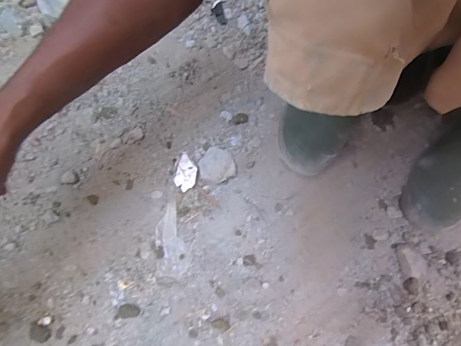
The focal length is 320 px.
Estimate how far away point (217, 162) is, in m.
0.499
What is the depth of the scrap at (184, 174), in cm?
50.6
